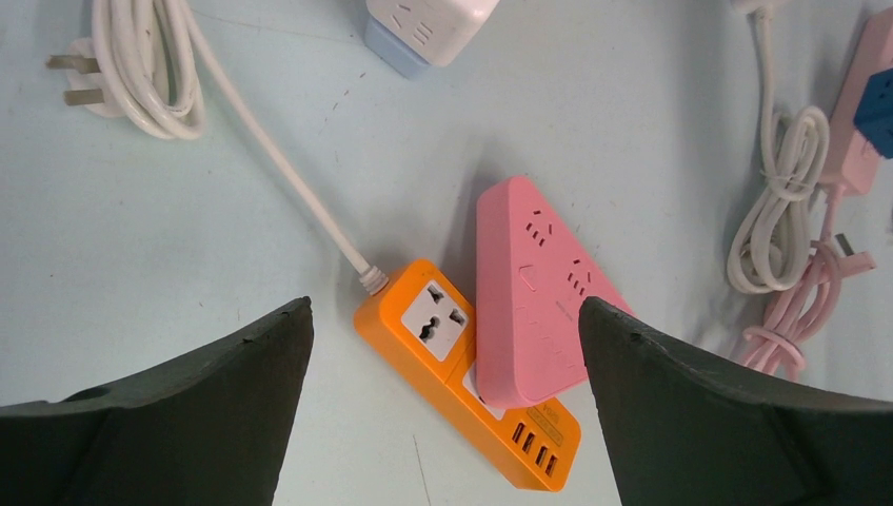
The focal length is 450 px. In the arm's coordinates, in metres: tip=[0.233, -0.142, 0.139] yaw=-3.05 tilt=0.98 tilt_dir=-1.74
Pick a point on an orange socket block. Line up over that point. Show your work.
Orange socket block: pixel (526, 440)
Spot straight below the gripper: (384, 300)
Offset right in the image ≈ 0.085 m
Offset up in the image ≈ -0.083 m
Image right, in the arm's axes = (cos(yaw), sin(yaw)) = (cos(-3.05), sin(-3.05)) = (-0.996, -0.091)
Image up, in the arm's axes = (-sin(yaw), cos(yaw)) = (0.091, -0.996)
Move = offset right × image right + offset up × image up = 0.085 × (-0.996, -0.091) + (-0.083) × (0.091, -0.996) = (-0.092, 0.075) m
Target = tip + move = (0.233, -0.142) + (-0.092, 0.075) = (0.141, -0.067) m
Length of the move = √((-0.092)² + 0.075²) = 0.119 m
Already lined up (within 0.02 m)? 0.119 ≥ 0.02, so no
